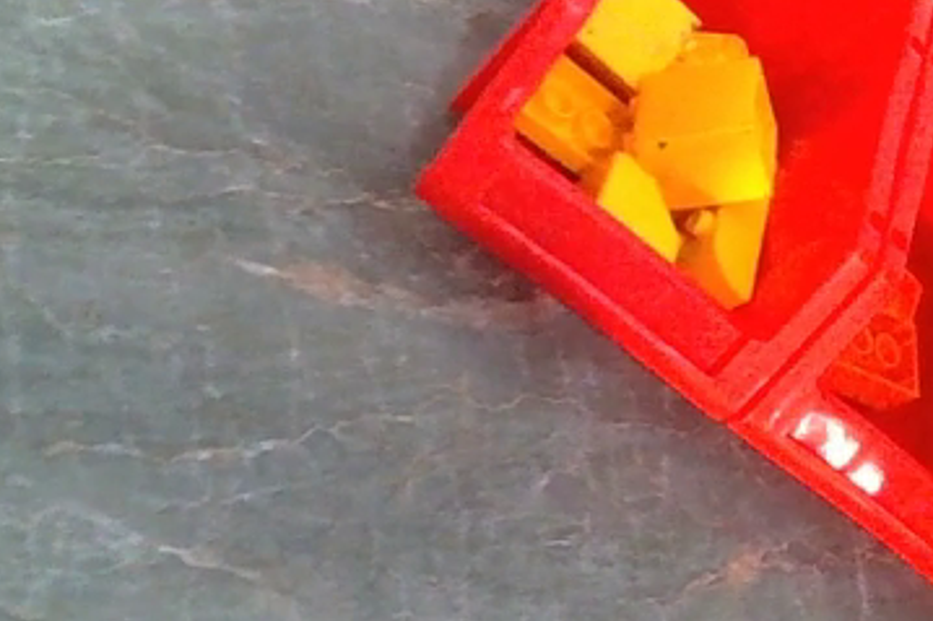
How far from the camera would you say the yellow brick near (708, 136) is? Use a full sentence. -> The yellow brick near (708, 136) is at a depth of 31.8 cm.
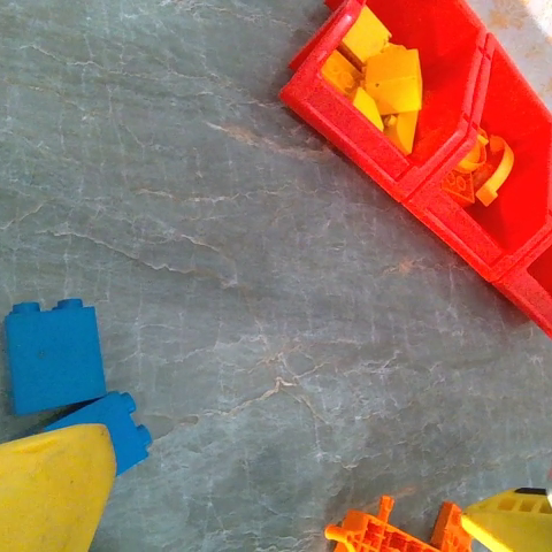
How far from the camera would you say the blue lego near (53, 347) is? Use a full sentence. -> The blue lego near (53, 347) is at a depth of 17.9 cm.
